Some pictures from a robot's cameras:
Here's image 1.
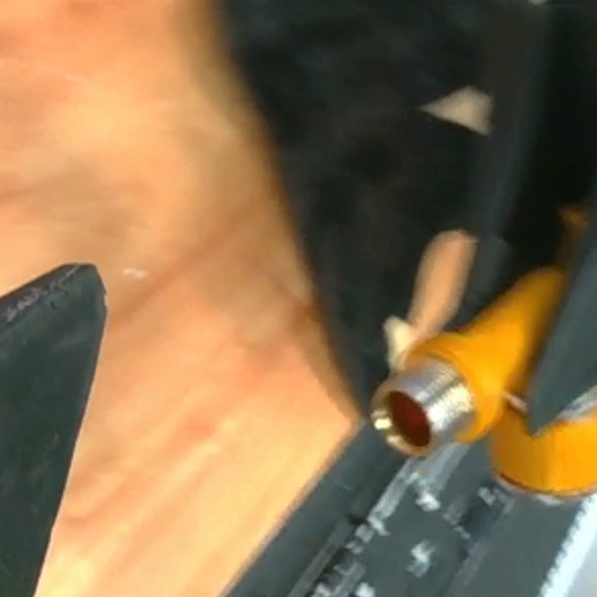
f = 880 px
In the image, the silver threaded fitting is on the right.
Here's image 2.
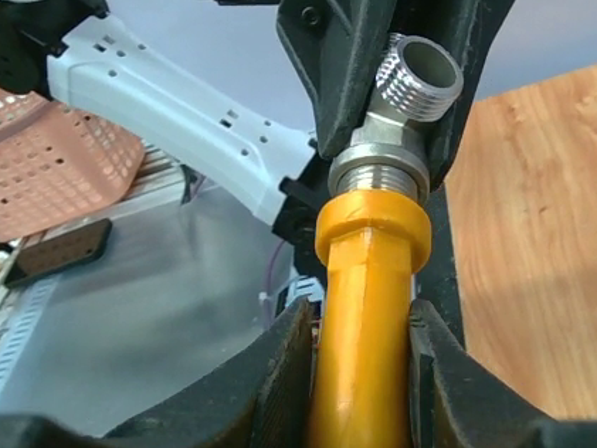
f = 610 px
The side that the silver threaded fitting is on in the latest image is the right.
